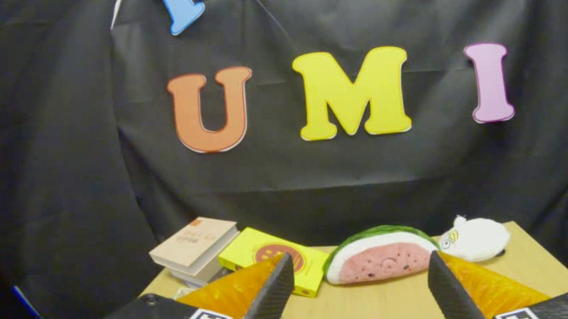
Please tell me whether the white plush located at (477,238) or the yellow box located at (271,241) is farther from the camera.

the yellow box

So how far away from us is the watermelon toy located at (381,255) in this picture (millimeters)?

about 574 mm

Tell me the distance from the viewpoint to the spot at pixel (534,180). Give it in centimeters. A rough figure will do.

about 68 cm

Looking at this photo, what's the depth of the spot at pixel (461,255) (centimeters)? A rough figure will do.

about 54 cm

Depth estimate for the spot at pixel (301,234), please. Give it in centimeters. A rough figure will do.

about 93 cm

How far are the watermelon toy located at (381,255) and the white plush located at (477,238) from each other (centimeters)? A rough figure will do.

about 25 cm

